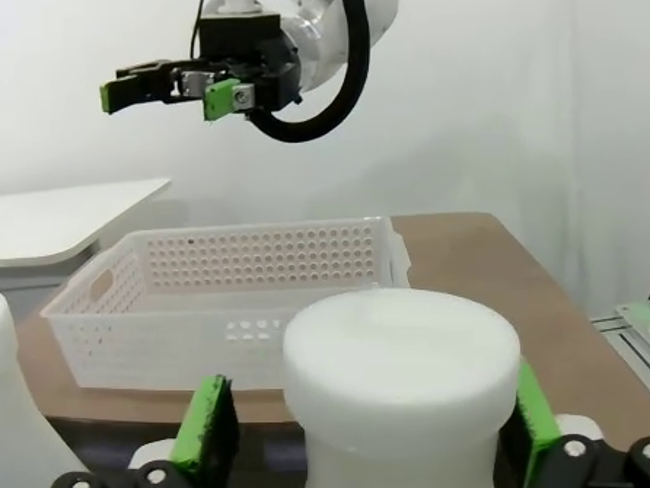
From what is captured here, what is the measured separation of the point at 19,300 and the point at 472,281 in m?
0.778

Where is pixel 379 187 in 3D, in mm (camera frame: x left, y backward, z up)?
(-141, -1349, 148)

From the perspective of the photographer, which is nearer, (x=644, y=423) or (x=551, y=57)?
(x=644, y=423)

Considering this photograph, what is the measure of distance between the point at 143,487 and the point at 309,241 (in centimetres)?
45.6

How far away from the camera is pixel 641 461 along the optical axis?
88 mm

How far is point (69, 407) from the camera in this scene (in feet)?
1.239

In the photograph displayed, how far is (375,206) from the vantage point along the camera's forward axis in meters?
1.370

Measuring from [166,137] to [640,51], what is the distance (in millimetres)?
1279

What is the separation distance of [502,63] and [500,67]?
0.039 ft

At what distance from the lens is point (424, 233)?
2.405 ft

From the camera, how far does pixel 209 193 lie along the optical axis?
1.412 metres

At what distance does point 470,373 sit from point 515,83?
49.55 inches

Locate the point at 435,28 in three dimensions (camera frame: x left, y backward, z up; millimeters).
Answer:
(-265, -1197, 531)

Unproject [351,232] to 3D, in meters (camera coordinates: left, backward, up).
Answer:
(-0.028, -0.544, 0.012)

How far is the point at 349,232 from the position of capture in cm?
54.4

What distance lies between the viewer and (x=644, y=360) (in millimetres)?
590

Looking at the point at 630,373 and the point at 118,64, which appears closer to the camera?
the point at 630,373

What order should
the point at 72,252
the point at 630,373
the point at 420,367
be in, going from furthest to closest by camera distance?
the point at 72,252, the point at 630,373, the point at 420,367

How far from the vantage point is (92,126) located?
1383 mm

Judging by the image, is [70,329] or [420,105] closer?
[70,329]

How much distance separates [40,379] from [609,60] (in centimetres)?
135.7

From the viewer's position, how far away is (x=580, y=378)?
0.373m

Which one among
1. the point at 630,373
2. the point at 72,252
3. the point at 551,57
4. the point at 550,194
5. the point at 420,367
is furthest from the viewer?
the point at 550,194
